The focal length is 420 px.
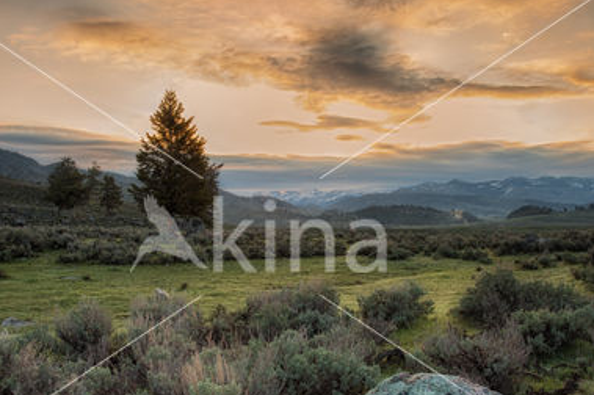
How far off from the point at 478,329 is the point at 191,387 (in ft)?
21.8

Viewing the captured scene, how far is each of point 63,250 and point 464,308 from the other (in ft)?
61.1

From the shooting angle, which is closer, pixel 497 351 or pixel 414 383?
pixel 414 383

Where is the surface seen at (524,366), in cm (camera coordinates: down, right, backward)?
(246, 324, -613)

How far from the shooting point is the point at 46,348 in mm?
6383

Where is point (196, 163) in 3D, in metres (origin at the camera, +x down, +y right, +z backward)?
(-2.81, -9.01, -36.83)

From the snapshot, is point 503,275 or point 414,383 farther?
point 503,275

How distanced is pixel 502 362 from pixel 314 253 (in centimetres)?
1775

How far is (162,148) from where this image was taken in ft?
115

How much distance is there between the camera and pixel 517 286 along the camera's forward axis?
9835 mm

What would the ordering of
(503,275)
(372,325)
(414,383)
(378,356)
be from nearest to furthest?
(414,383) → (378,356) → (372,325) → (503,275)

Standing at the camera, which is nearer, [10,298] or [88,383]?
[88,383]

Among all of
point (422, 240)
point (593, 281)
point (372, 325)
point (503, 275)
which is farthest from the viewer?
point (422, 240)

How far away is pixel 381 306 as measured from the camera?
9400 mm

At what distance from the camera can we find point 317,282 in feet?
33.2

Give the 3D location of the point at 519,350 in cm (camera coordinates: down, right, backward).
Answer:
(214, 304, -589)

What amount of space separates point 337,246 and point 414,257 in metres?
5.24

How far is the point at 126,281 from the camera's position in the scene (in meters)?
14.2

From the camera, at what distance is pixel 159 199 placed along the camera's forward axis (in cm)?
3473

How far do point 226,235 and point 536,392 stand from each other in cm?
2592

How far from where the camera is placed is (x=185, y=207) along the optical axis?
114ft

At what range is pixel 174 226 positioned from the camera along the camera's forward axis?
1214 inches

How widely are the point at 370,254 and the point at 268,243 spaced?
5.60 metres
